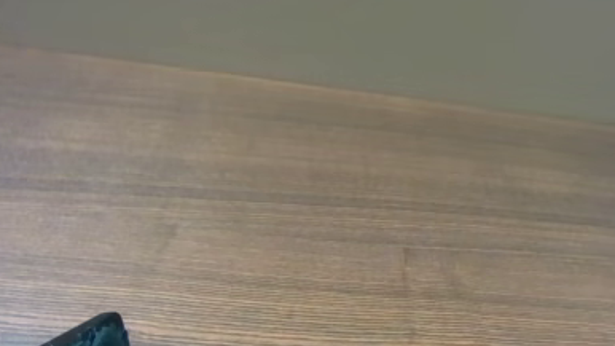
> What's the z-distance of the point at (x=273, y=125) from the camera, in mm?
519 millimetres.
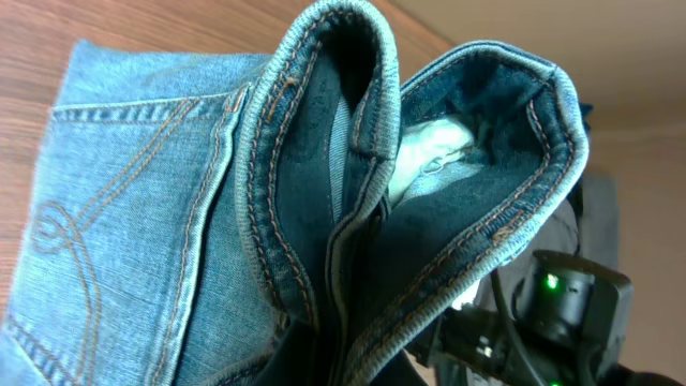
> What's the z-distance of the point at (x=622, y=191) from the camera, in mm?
737 millimetres.
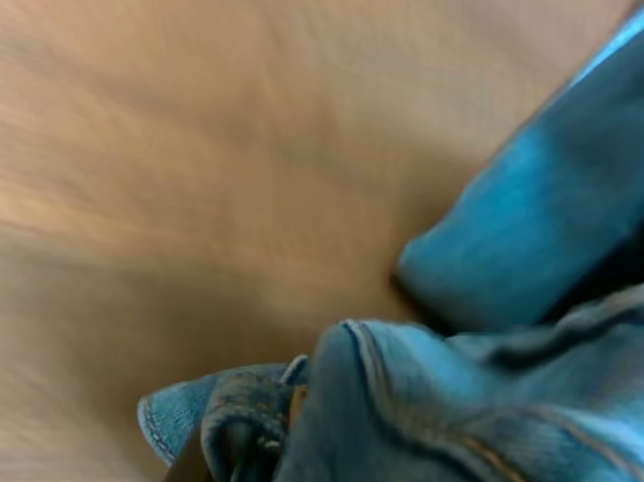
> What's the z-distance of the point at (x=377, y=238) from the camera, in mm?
225 millimetres.
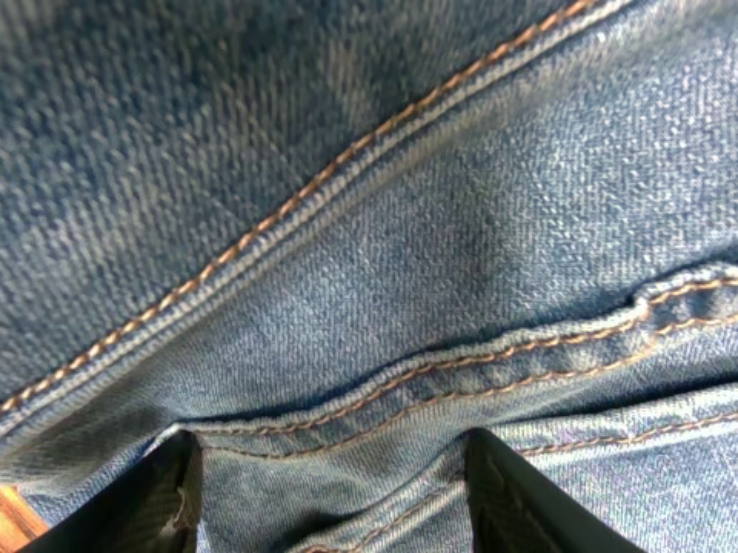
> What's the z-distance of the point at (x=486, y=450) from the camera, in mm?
84 millimetres.
